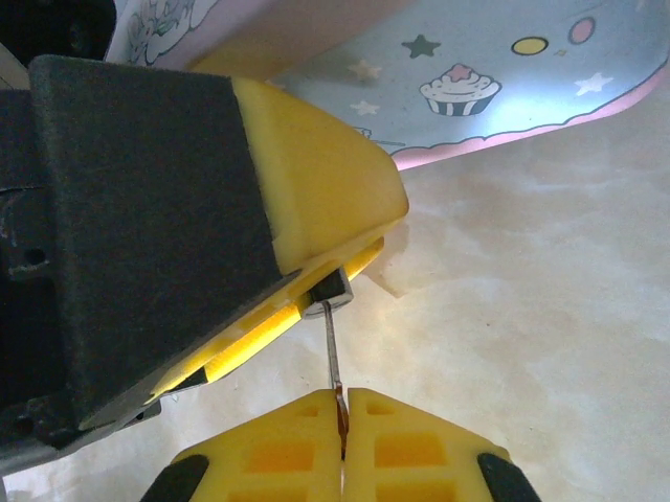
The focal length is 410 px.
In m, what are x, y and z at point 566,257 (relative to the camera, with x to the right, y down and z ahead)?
(0.060, 0.001, 0.106)

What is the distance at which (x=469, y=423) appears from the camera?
0.113 metres

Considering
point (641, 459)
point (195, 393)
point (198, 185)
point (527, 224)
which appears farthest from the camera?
point (195, 393)

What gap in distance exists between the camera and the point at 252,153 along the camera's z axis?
0.066 meters

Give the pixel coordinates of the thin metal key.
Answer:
(332,346)

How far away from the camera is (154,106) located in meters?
0.060

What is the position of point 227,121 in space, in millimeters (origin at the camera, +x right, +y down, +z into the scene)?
(-17, -21, 65)

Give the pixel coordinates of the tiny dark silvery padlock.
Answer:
(327, 292)

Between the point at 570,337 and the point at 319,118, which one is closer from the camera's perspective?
the point at 319,118

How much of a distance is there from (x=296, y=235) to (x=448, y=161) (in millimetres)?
84

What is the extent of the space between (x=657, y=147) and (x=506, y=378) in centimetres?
6.8

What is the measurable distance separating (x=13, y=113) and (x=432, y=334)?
0.361 feet

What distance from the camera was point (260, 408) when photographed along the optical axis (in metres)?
0.165

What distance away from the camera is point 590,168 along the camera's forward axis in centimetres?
10.6

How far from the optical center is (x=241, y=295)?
0.200 feet

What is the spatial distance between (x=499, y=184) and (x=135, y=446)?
221 millimetres

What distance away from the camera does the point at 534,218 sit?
11.3 cm

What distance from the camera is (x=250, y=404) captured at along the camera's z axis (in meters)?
0.169

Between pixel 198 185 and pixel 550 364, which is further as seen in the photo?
pixel 550 364
